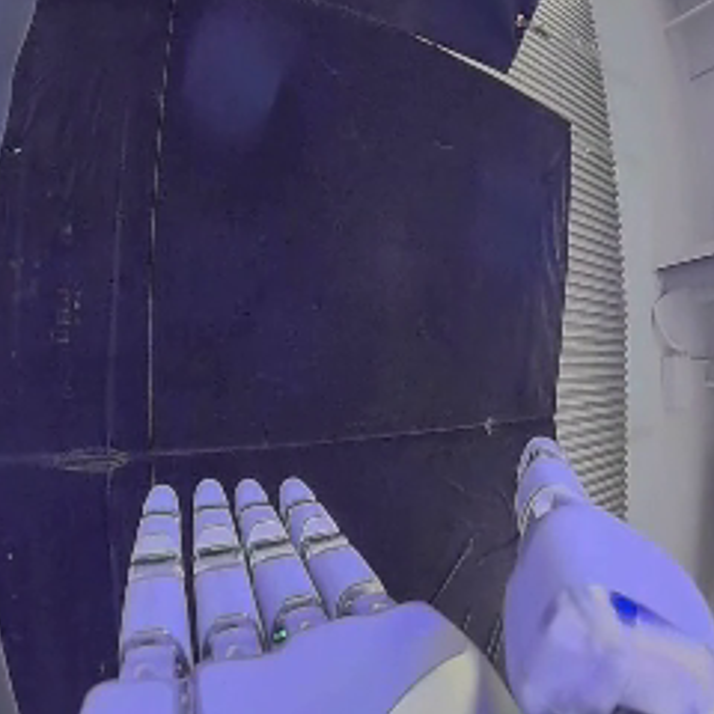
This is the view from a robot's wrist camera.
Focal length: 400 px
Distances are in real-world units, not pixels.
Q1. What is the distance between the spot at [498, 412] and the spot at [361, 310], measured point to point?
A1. A string stretched from the spot at [498, 412] to the spot at [361, 310] would measure 17.4 in.

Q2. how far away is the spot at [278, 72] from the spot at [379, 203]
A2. Going straight from the spot at [379, 203] to the spot at [278, 72] covers 12.7 in.

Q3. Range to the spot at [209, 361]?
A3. From the viewpoint of this photo, the spot at [209, 361] is 29.3 in away.

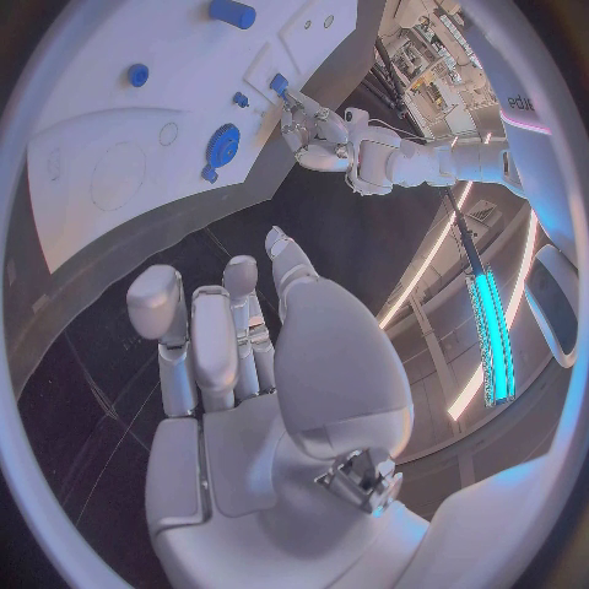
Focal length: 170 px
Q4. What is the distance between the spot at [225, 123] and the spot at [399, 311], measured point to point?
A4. A string stretched from the spot at [225, 123] to the spot at [399, 311] would measure 125.0 in.

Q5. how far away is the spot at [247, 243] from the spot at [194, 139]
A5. Going straight from the spot at [194, 139] to the spot at [247, 243] covers 30.2 in.

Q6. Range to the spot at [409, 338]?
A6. From the viewpoint of this photo, the spot at [409, 338] is 89.2 in away.

